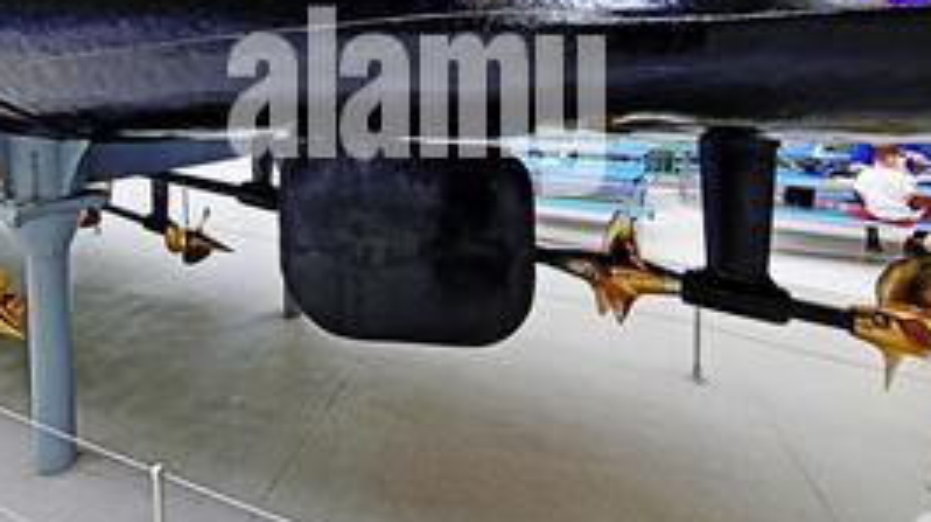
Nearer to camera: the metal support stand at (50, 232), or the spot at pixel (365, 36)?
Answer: The spot at pixel (365, 36)
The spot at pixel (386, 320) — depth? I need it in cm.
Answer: 260.7 cm
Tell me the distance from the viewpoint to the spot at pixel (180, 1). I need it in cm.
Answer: 221.5 cm
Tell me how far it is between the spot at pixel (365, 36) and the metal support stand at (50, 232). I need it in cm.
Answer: 179.4 cm
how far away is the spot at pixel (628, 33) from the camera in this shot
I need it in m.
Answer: 1.822 m
